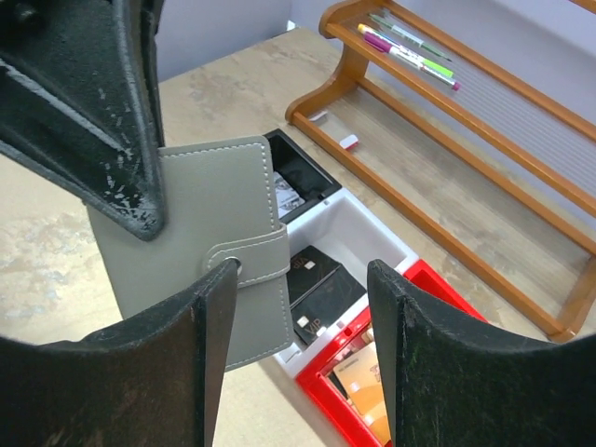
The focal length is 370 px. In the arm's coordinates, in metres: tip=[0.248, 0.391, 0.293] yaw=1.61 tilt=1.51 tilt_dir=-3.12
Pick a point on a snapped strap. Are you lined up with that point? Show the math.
Snapped strap: pixel (247, 265)
Spot straight below the gripper: (292, 299)
Error right in the picture ~ -0.023 m
Error up in the picture ~ 0.006 m
Picture right, in the arm's axes = (cos(yaw), sin(yaw)) = (cos(1.61), sin(1.61)) = (-0.039, 0.999)
Picture up, in the arm's axes = (-sin(yaw), cos(yaw)) = (-0.999, -0.039)
Move = error right * picture right + error up * picture up = -0.023 * (-0.039, 0.999) + 0.006 * (-0.999, -0.039) = (-0.005, -0.023) m
New position = tip + move = (0.248, 0.391) + (-0.005, -0.023) = (0.243, 0.368) m
Length of the move = sqrt((-0.005)**2 + (-0.023)**2) = 0.024 m
Lined up (within 0.02 m)? 0.024 >= 0.02, so no
